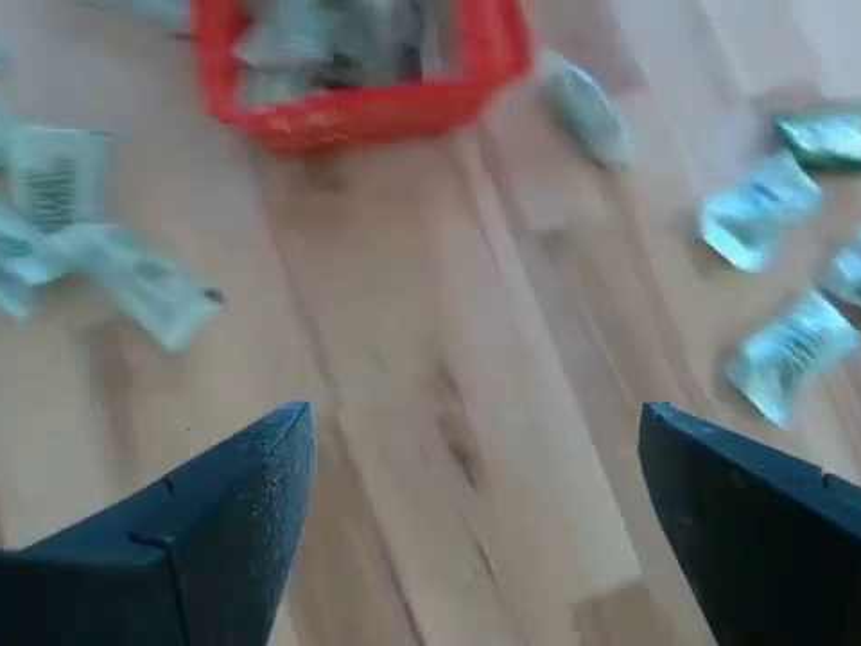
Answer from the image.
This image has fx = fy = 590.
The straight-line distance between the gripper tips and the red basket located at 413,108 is 14.7 cm.
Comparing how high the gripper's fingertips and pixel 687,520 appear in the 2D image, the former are higher.
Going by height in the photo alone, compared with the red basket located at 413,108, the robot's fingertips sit lower.
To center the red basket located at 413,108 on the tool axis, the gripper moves 1.6 cm left and 5.5 cm up.
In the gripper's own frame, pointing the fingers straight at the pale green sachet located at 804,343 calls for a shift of 14.8 cm right and 3.8 cm down.
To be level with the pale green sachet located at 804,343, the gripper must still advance 13.1 cm.
